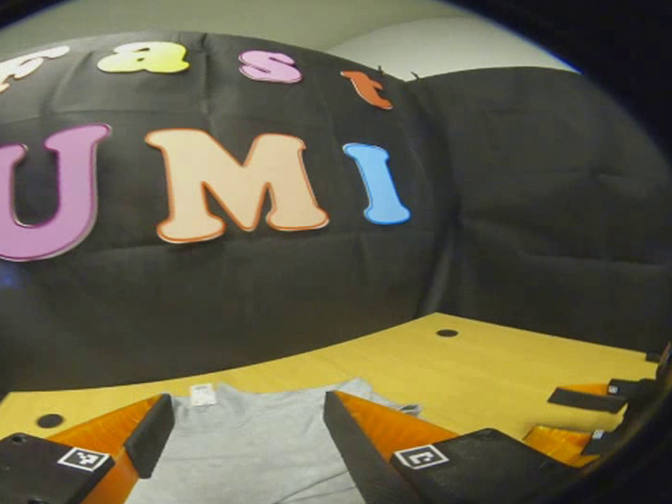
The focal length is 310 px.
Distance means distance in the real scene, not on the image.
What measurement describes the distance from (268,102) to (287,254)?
446 mm

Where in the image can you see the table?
(488,365)

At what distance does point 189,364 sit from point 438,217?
889 millimetres

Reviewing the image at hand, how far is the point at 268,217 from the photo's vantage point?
624 mm

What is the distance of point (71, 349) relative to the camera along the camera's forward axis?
0.404 metres

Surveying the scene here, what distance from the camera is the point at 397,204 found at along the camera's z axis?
2.789 feet

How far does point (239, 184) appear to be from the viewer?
596 millimetres

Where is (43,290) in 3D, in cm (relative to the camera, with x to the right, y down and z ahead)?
(-56.6, 6.5, 38.0)

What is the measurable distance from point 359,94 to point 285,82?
0.269 meters

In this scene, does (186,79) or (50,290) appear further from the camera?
(186,79)

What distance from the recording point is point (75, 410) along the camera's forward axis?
0.330 meters

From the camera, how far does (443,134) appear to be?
98.7 cm

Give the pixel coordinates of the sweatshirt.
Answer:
[243, 477]

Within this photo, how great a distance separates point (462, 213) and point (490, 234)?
0.413ft

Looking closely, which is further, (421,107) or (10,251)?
(421,107)

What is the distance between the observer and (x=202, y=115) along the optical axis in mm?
579

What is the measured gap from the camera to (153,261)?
0.506m

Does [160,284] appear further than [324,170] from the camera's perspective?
No

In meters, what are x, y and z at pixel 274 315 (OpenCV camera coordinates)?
(-0.131, 0.156, 0.631)
